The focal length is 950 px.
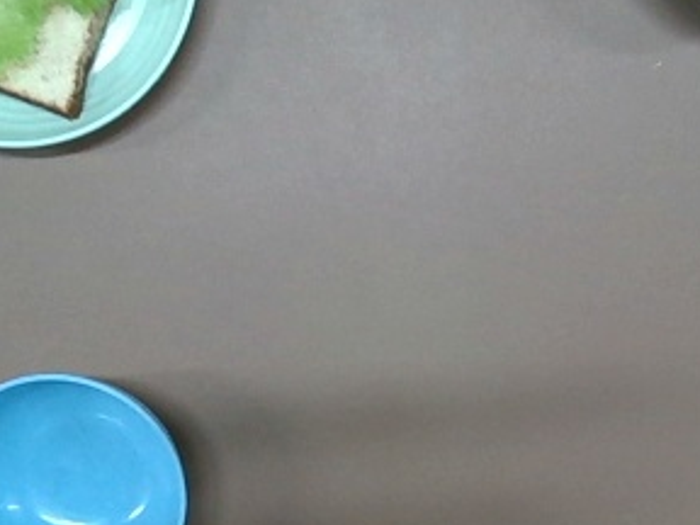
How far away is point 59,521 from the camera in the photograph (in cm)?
53.9

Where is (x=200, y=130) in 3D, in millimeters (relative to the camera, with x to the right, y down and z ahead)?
(-82, -72, 537)

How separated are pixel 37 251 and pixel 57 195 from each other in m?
0.034

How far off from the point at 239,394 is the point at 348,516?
0.097 meters

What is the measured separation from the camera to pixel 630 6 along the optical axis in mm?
527

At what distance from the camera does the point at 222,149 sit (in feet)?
1.763

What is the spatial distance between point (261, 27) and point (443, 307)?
0.183 metres

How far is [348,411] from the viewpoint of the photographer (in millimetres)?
544

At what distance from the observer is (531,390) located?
0.541 m

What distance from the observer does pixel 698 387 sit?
53.8 cm

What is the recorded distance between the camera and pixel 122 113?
51.4cm

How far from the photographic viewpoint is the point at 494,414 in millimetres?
542

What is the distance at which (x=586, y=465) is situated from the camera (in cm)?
54.2

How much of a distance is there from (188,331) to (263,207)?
0.272ft

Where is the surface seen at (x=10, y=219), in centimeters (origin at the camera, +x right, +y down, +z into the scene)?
(-19.0, -2.3, 54.2)

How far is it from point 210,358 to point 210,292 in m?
0.038

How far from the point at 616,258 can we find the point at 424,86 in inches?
5.71

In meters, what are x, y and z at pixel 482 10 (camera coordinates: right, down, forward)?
(0.073, -0.136, 0.529)
